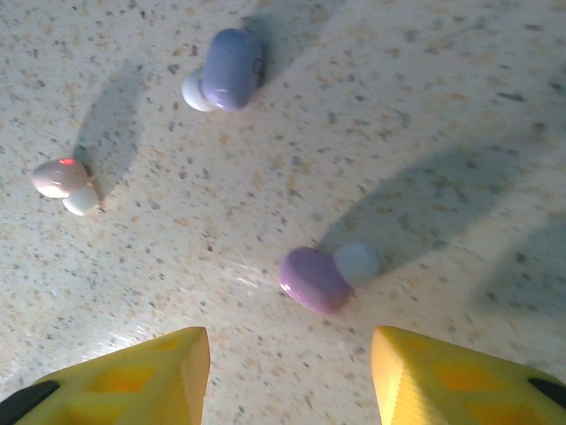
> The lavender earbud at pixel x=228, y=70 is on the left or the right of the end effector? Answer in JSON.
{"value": "left"}
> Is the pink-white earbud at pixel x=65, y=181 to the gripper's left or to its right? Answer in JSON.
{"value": "left"}
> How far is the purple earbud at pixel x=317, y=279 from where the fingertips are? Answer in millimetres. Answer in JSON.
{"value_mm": 20}
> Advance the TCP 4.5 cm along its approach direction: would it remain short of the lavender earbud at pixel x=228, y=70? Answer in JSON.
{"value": false}
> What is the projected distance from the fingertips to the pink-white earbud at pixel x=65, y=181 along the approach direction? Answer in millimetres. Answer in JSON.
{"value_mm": 55}
